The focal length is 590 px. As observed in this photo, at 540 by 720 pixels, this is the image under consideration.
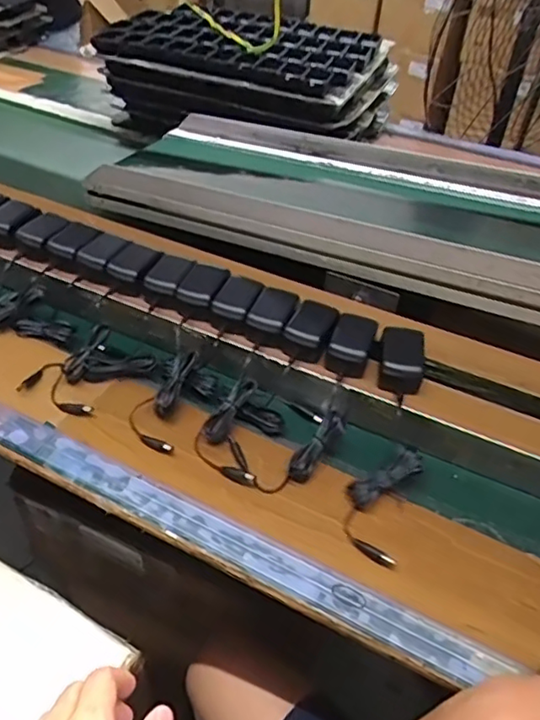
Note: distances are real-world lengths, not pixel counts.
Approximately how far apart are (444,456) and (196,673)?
0.362 meters

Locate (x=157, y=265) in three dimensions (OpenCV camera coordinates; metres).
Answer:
(-0.127, -0.106, 0.661)

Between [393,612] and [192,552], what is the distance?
0.569ft

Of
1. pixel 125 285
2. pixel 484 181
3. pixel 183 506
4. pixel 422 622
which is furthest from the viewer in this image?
pixel 484 181

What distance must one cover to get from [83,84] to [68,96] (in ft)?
0.155

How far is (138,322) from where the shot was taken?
65.8 centimetres

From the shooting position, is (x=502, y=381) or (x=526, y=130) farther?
(x=526, y=130)

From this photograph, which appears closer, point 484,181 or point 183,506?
point 183,506

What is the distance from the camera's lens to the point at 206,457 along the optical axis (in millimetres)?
571

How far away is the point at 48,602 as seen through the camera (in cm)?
53.3

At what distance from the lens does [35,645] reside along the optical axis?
0.510 metres

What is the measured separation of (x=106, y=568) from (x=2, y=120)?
2.816 feet

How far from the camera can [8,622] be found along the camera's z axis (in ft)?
1.701

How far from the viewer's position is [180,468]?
21.84 inches

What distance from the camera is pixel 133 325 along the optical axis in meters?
0.664

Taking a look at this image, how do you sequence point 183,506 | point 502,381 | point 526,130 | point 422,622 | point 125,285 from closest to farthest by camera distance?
1. point 422,622
2. point 183,506
3. point 502,381
4. point 125,285
5. point 526,130

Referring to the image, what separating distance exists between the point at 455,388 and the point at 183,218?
41.0 cm

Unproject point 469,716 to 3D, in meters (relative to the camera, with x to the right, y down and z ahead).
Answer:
(0.132, 0.236, 0.387)

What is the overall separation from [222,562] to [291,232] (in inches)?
15.39

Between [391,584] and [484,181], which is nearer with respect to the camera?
[391,584]

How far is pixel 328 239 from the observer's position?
0.686m

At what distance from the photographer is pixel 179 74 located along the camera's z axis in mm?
953

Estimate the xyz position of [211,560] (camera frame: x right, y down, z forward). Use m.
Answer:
(-0.050, 0.171, 0.498)
